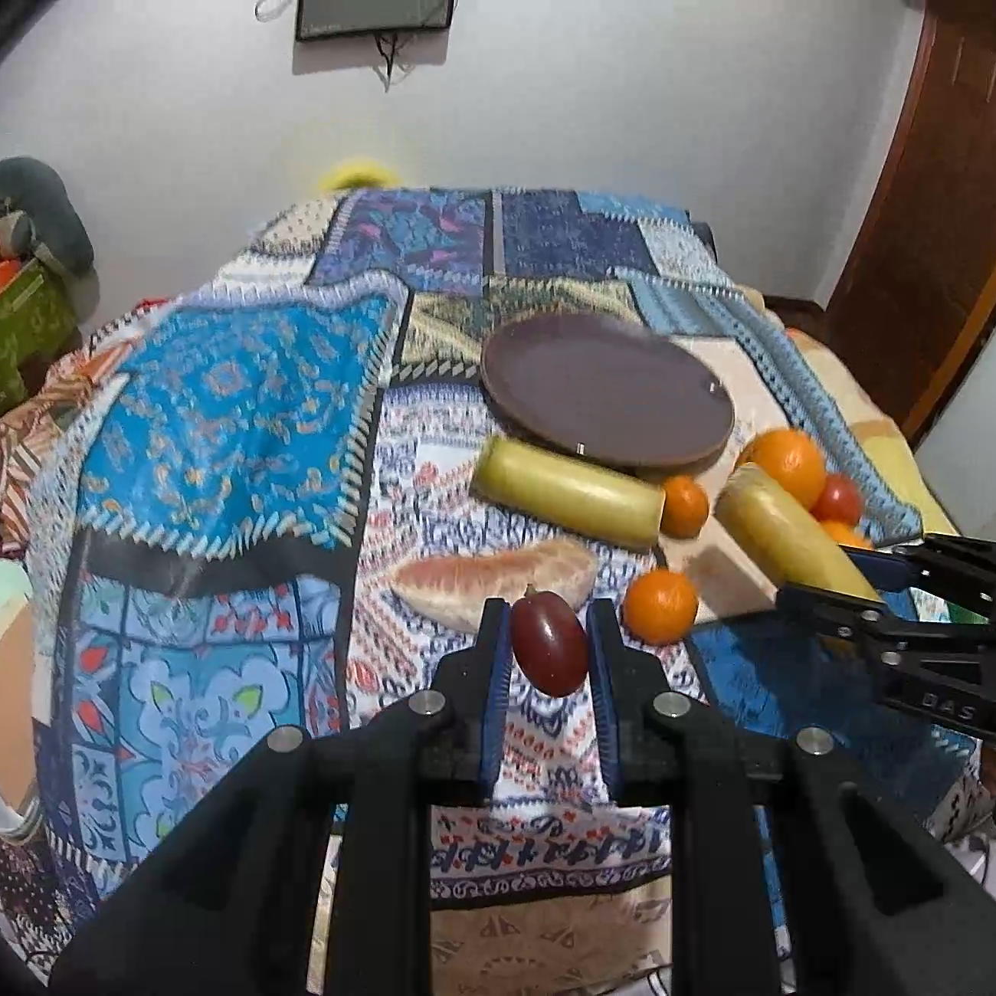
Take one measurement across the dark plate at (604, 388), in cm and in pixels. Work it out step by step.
Actual size ≈ 19.0 cm
Edge pixels: (482, 354), (731, 427)
Size in pixels = √((731 - 482)² + (427 - 354)²) = 259 px
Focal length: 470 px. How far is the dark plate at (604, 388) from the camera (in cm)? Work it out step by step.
Depth = focal length · actual size / size in pixels = 470 · 19.0 / 259 = 34.5 cm
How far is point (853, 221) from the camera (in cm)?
159.7
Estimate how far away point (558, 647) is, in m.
0.110
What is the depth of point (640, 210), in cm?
61.2
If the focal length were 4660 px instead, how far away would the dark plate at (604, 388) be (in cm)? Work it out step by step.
Depth = focal length · actual size / size in pixels = 4660 · 19.0 / 259 = 341.9 cm
